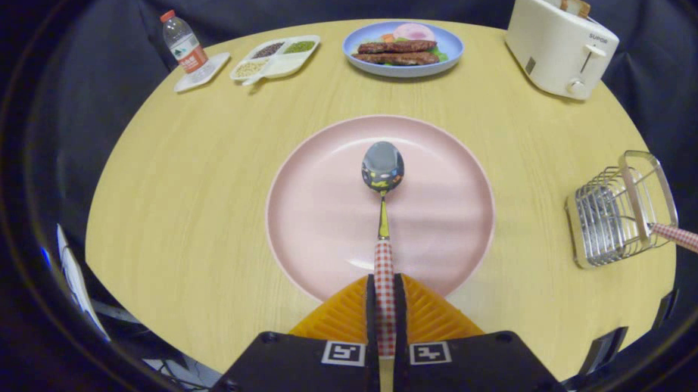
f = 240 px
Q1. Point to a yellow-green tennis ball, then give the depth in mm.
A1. not visible

Q2. Locate the spoon with one point.
A2. (382, 186)

Q3. How far is it from the pink plate seen at (310, 213) over to point (516, 113)?
A3. 294 mm

